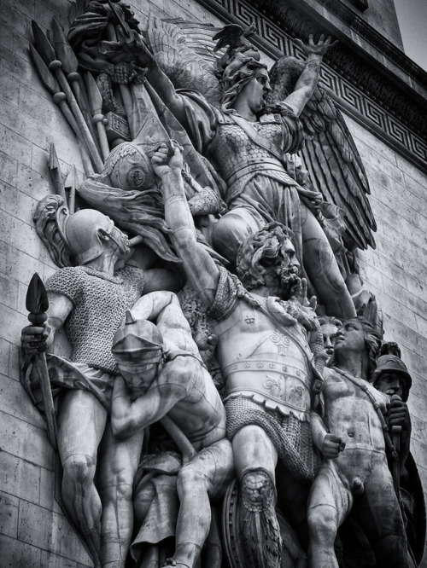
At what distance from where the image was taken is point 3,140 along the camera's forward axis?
9508 millimetres

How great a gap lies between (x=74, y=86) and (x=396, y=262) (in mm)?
4747

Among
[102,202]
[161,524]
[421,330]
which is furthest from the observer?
[421,330]

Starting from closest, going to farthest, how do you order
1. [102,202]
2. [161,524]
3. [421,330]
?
[161,524] < [102,202] < [421,330]

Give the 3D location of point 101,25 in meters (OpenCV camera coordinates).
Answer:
(-1.04, -2.39, 10.70)

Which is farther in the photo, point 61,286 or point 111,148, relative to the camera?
point 111,148

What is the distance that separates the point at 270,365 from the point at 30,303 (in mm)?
2184

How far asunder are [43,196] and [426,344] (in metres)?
5.32

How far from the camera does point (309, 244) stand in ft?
36.9

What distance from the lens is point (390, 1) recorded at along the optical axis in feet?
56.7

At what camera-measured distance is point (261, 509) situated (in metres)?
8.28

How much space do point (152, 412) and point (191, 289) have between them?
1.61 meters

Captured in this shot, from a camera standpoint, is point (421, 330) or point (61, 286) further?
point (421, 330)

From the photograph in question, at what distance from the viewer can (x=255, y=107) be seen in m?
11.8

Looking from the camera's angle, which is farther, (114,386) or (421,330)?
(421,330)

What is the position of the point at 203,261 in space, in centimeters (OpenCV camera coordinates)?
(-8, -19, 952)

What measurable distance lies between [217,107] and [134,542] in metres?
5.13

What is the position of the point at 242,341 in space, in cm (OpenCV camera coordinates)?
(24, 46, 934)

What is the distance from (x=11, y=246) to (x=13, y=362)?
1050 millimetres

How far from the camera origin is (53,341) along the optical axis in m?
8.53

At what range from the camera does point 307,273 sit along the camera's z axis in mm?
11258

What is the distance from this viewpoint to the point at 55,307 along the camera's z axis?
8.62 metres

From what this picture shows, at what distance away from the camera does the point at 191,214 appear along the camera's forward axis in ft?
33.1
